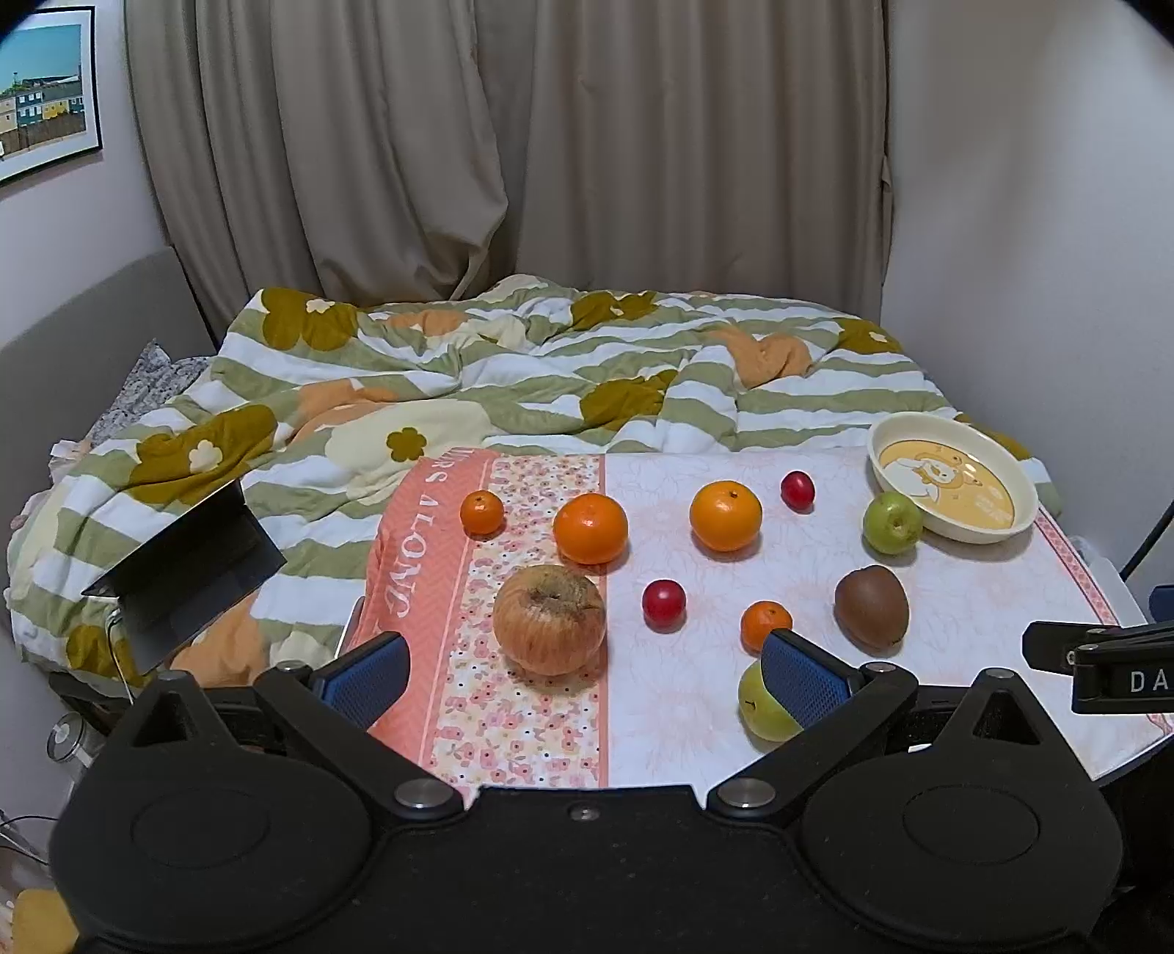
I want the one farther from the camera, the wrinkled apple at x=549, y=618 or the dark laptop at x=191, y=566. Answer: dark laptop
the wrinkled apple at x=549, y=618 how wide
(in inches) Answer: 2.7
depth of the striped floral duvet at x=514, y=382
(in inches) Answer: 40.8
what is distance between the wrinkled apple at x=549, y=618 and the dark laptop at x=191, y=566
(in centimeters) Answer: 70.8
